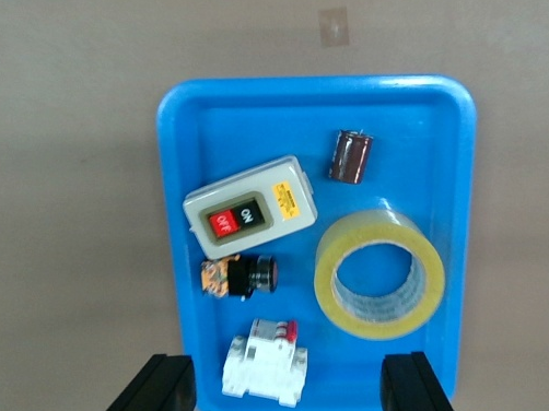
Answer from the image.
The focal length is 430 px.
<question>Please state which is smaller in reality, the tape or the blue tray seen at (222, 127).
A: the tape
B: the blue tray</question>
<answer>A</answer>
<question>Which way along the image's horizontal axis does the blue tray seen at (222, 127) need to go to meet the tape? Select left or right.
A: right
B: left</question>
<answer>A</answer>
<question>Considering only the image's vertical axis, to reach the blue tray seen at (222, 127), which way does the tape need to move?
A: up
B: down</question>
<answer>A</answer>
